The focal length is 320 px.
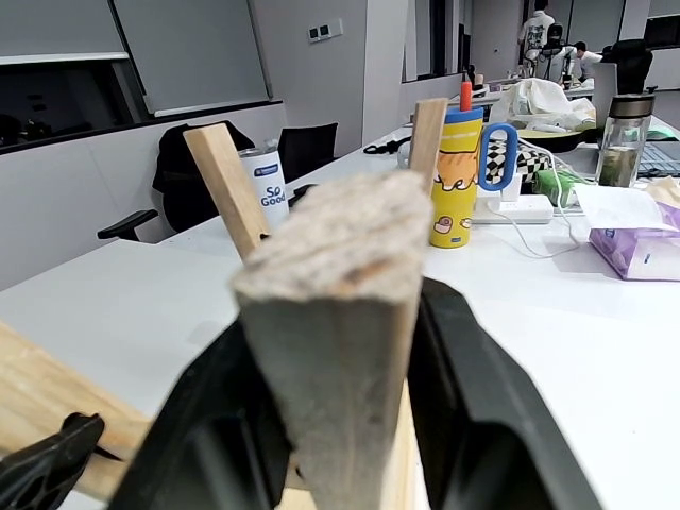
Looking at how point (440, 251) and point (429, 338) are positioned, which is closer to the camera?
point (429, 338)

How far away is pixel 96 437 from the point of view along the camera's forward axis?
0.141m

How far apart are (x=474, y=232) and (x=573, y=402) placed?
0.366 m

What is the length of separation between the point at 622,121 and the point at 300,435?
0.760 metres

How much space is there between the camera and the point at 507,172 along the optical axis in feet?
1.635

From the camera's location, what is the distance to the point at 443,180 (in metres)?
0.490

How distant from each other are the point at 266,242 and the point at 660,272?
0.522 meters

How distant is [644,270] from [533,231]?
183mm

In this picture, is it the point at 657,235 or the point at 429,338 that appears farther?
the point at 657,235

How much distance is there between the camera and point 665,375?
281 mm

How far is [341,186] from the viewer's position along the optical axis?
0.266 ft

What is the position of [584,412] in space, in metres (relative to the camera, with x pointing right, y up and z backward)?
(0.193, -0.117, -0.262)

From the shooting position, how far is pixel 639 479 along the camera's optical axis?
0.700 ft

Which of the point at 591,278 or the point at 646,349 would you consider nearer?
the point at 646,349

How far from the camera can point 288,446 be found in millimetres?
74

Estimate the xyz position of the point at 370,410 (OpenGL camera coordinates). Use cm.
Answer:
(0.5, -2.8, -6.4)

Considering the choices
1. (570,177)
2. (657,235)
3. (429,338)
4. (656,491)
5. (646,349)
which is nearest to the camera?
(429,338)

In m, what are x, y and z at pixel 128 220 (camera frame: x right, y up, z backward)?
(-0.852, 0.190, -1.262)

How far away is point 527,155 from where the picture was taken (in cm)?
66.9

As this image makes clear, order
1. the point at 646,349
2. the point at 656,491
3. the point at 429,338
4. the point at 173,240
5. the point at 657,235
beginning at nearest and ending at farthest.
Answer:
the point at 429,338 < the point at 656,491 < the point at 646,349 < the point at 657,235 < the point at 173,240

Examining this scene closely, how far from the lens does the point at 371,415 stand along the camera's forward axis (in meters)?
0.064

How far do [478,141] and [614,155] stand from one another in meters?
0.326

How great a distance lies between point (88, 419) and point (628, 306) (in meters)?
0.490
